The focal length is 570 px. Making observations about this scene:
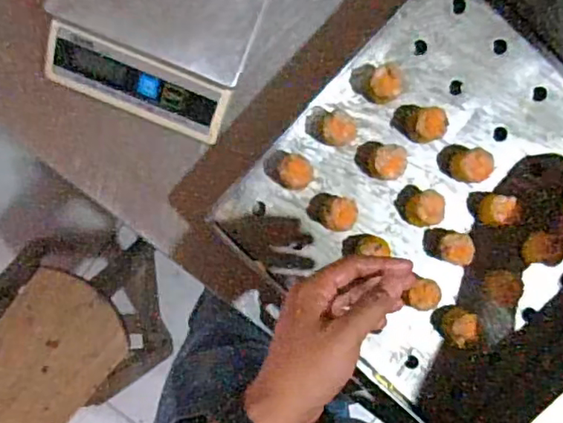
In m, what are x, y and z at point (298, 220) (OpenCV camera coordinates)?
(0.016, 0.011, 0.592)

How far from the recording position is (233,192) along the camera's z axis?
0.58 meters

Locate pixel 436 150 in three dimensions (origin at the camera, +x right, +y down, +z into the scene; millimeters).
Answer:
(153, -58, 591)

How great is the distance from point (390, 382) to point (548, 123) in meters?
0.30

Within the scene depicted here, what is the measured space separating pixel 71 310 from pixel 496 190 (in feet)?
2.14

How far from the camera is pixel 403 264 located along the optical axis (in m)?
0.45

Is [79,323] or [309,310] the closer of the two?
[309,310]

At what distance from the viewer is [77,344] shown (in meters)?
0.90

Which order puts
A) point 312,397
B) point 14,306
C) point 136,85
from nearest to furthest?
point 312,397 < point 136,85 < point 14,306

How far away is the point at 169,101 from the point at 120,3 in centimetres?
9.5

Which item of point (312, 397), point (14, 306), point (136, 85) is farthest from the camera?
point (14, 306)

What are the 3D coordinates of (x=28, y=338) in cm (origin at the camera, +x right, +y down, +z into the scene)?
(-41.2, 20.8, 89.5)

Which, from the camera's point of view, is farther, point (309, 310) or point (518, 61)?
point (518, 61)

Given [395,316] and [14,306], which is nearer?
[395,316]

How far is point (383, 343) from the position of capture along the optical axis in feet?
1.97

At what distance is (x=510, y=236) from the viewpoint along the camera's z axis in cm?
59.0

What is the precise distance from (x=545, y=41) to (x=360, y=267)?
322 millimetres

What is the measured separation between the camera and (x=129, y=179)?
0.59 m

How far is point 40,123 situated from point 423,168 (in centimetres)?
39.0

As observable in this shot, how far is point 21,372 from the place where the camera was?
89.9 centimetres

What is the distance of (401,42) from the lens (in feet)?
1.90

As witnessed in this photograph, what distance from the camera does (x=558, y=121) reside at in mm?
594

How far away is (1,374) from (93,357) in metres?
0.15
